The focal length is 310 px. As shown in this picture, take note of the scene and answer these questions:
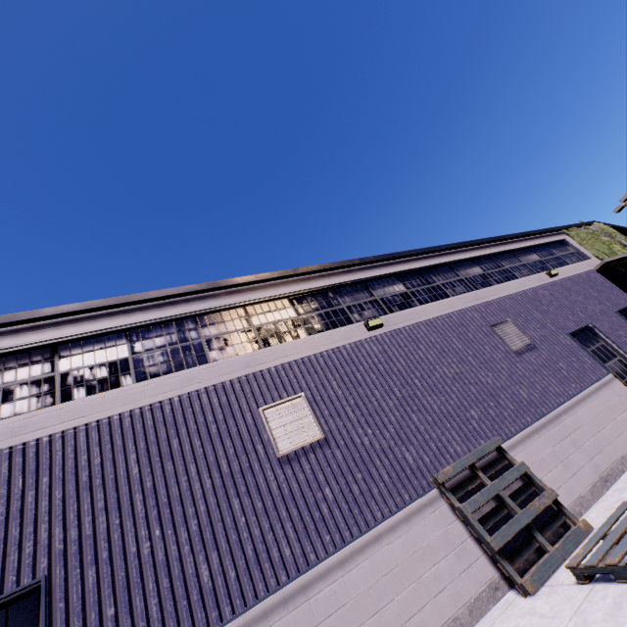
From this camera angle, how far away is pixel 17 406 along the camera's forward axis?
5.45 meters

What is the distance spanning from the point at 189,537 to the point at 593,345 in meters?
12.6

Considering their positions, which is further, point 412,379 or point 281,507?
point 412,379

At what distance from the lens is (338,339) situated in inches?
309

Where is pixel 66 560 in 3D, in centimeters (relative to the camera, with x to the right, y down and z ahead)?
(-336, 336, 426)

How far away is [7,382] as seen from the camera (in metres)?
5.66

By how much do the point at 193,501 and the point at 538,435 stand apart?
7.54 metres

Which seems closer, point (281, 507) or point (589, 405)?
point (281, 507)

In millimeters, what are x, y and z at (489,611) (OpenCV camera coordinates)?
(2770, 4698, 4938)

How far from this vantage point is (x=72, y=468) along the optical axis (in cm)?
493

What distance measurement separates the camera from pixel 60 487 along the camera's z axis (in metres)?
4.75

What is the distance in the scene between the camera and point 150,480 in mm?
5062

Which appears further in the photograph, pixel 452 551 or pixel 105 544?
pixel 452 551

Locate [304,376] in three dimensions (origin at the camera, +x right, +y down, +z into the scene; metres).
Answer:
(-0.21, 1.40, 6.95)

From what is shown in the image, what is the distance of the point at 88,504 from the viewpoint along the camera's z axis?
4699 millimetres

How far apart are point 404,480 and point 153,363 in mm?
5509

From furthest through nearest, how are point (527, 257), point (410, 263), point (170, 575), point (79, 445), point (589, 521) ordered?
point (527, 257)
point (410, 263)
point (589, 521)
point (79, 445)
point (170, 575)

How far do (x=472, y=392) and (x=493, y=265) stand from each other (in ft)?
21.9

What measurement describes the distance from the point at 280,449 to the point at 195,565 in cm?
203

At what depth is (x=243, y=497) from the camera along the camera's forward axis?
5.20 meters

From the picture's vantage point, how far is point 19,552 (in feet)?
13.8

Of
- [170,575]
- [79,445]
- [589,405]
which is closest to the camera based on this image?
[170,575]

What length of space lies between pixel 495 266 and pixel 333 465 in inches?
405
